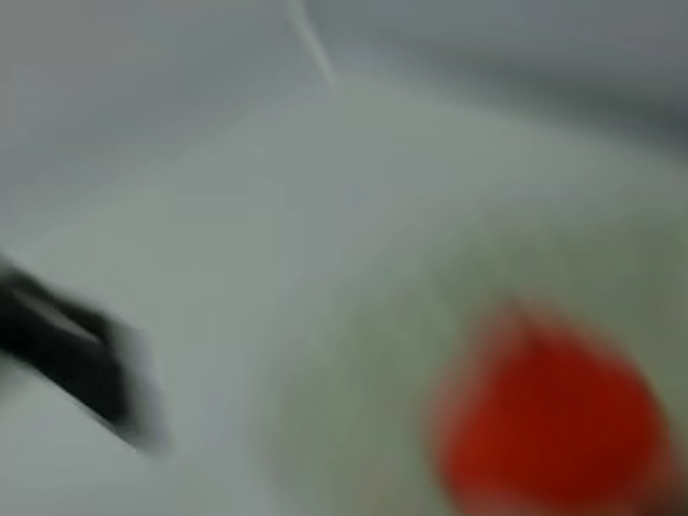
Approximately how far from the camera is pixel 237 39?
1.021 meters

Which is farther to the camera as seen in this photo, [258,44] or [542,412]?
[258,44]

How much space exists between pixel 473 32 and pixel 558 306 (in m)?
0.290

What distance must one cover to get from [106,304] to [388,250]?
163 mm

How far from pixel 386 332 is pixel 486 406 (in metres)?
0.099

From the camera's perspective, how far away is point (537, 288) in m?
0.656

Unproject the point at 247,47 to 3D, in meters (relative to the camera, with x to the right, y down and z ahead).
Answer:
(-0.063, -0.138, 1.027)

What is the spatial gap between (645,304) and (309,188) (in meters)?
0.300

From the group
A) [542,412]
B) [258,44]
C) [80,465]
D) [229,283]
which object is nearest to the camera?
[542,412]

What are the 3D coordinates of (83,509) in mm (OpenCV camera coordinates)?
(-115, 111, 684)

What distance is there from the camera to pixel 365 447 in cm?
62.4

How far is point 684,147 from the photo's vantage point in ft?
2.643

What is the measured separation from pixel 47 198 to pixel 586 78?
0.352 metres

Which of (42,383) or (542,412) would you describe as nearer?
(542,412)

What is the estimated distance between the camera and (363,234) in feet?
2.730

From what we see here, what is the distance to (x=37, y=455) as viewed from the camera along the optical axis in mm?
735

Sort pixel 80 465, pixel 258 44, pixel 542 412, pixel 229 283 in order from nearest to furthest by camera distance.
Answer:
pixel 542 412 < pixel 80 465 < pixel 229 283 < pixel 258 44

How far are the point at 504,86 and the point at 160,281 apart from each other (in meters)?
0.229

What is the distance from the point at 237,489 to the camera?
65.9cm

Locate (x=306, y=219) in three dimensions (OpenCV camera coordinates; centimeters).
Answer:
(-2.1, -2.2, 86.7)

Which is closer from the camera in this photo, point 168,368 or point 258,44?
point 168,368

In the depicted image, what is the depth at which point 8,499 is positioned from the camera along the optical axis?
2.324 ft

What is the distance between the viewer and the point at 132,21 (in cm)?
97.9
